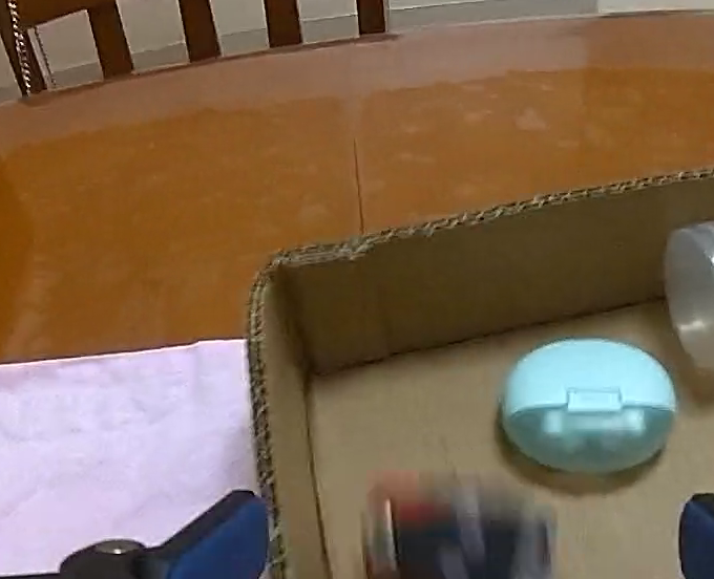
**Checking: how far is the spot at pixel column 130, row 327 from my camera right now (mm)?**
Roughly 344 mm

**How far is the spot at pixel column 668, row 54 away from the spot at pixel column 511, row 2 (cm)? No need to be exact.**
Roughly 171 cm

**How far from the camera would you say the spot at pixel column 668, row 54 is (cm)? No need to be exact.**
Roughly 46 cm

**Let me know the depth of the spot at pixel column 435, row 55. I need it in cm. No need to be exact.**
Roughly 48 cm

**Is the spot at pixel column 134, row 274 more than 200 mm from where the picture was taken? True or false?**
True

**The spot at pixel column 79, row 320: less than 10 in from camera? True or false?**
False

